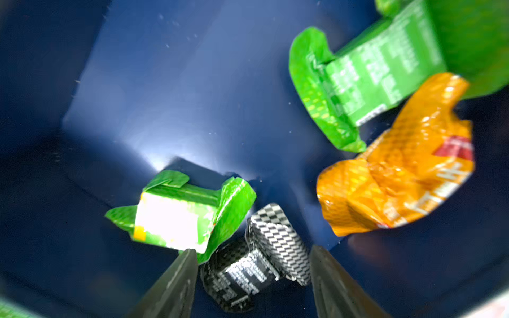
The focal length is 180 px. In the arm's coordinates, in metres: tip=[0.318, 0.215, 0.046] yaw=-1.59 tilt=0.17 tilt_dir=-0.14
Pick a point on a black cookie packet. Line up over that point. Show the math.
Black cookie packet: pixel (278, 236)
Going straight down, the gripper lands at: (252, 239)
Gap right in the picture ≈ 0.016 m
Gap up in the picture ≈ 0.004 m
Picture right, in the arm's axes = (cos(yaw), sin(yaw)) = (cos(-1.59), sin(-1.59)) = (-0.019, -1.000)
Picture up, in the arm's axes = (-sin(yaw), cos(yaw)) = (1.000, -0.019)
Move = gap right × picture right + gap up × picture up = 0.016 × (-0.019, -1.000) + 0.004 × (1.000, -0.019) = (0.004, -0.016) m
New position = tip + move = (0.318, 0.215) + (0.004, -0.016) = (0.322, 0.199) m
Length of the move = √(0.004² + (-0.016)²) = 0.016 m
Lined up before the move (within 0.02 m)? 0.016 < 0.02, so yes
